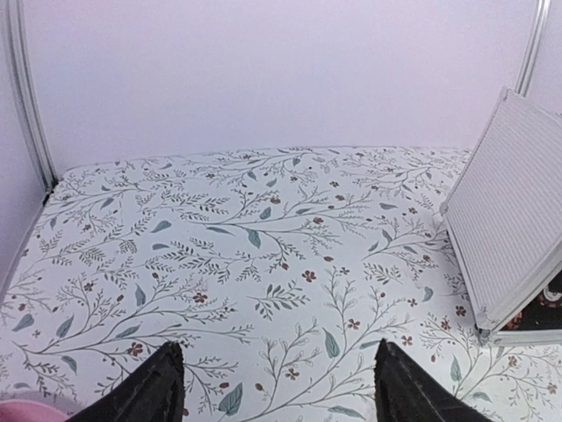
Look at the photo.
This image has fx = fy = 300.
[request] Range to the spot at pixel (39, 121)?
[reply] It's about 16.5in away.
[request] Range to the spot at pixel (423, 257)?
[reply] It's about 15.0in away.
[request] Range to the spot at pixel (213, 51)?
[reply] It's about 17.9in away.
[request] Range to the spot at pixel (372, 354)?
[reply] It's about 10.5in away.
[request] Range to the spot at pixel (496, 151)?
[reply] It's about 11.0in away.
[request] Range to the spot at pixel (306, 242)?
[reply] It's about 15.4in away.
